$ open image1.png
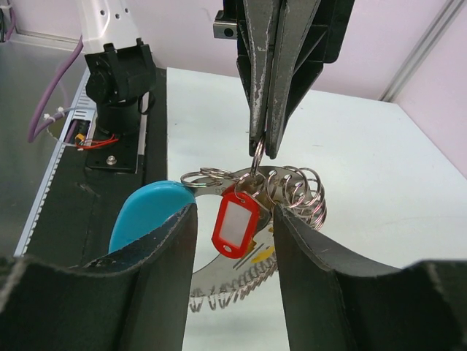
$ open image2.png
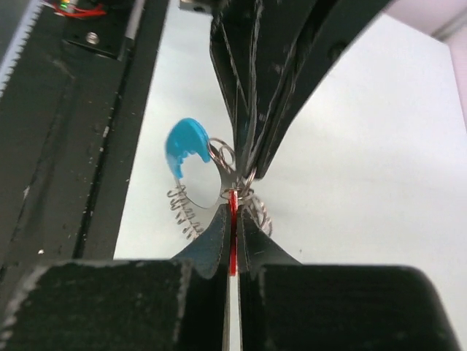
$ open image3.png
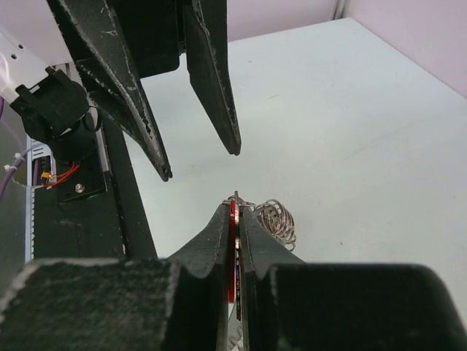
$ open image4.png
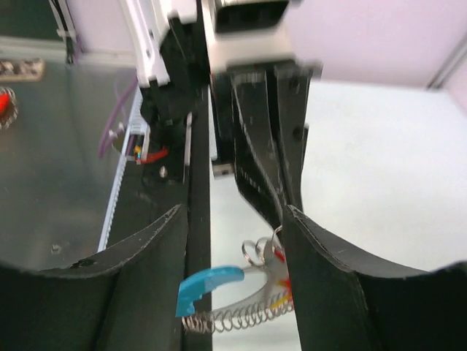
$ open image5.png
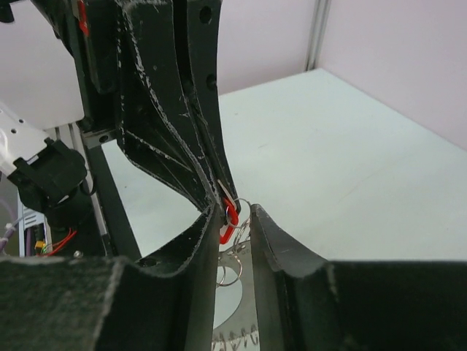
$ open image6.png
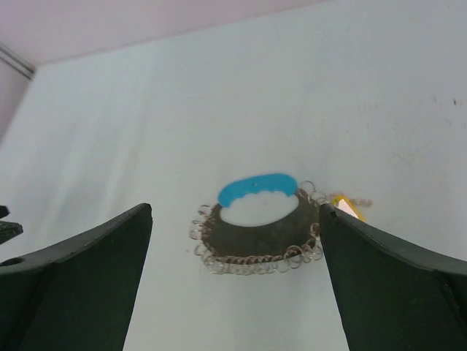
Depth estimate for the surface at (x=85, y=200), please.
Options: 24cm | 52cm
52cm

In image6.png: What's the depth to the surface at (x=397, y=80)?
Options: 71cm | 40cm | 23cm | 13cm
40cm

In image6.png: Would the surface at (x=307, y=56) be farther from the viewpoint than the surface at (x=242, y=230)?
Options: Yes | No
Yes

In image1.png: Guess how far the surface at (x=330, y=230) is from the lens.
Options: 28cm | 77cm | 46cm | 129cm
46cm

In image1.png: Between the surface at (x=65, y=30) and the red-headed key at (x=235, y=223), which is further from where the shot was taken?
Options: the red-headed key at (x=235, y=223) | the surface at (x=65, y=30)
the surface at (x=65, y=30)

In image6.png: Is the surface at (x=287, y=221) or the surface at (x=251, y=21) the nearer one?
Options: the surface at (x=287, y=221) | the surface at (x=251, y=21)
the surface at (x=287, y=221)

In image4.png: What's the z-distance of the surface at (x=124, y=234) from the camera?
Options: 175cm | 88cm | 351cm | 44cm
44cm

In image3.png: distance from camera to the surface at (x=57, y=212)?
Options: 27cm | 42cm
42cm

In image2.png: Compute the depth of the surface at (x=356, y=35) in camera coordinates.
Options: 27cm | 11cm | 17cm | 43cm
11cm

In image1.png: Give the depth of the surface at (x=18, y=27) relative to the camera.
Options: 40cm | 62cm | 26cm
62cm

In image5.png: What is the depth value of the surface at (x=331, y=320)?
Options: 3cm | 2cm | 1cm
3cm

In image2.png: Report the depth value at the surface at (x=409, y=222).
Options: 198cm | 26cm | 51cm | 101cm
51cm

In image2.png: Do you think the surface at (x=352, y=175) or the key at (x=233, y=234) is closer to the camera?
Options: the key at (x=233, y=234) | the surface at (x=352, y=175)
the key at (x=233, y=234)

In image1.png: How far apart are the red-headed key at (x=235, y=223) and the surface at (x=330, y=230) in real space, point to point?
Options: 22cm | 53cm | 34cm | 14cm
34cm

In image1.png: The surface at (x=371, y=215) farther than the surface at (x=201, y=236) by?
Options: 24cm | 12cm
12cm

